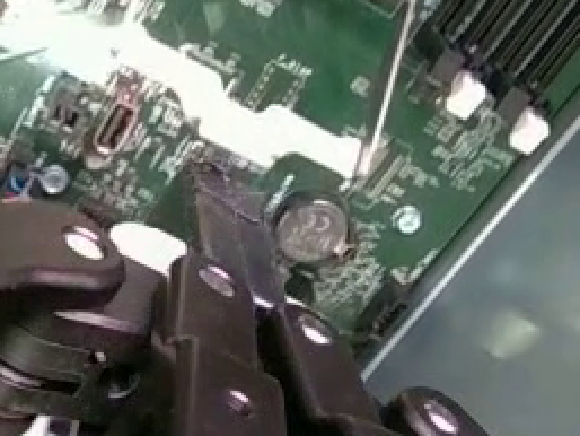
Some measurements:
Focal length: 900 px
Query: Which is nearer to us in this shot, the spot at pixel (16, 351) or the spot at pixel (488, 7)?
[A] the spot at pixel (488, 7)
[B] the spot at pixel (16, 351)
Result: B
Query: What depth does the camera see the spot at pixel (280, 163) at?
[A] 52 centimeters
[B] 25 centimeters
[C] 6 centimeters
[D] 12 centimeters
Result: B
Query: Check the photo: how much farther is the spot at pixel (23, 188) than the spot at pixel (21, 251)?
[A] 20 centimeters
[B] 29 centimeters
[C] 43 centimeters
[D] 14 centimeters
Result: D
Query: distance camera the spot at pixel (271, 297)
[A] 14 centimeters
[B] 26 centimeters
[C] 51 centimeters
Result: A
Query: Depth estimate for the spot at pixel (21, 229), please.
[A] 20 centimeters
[B] 11 centimeters
Result: B
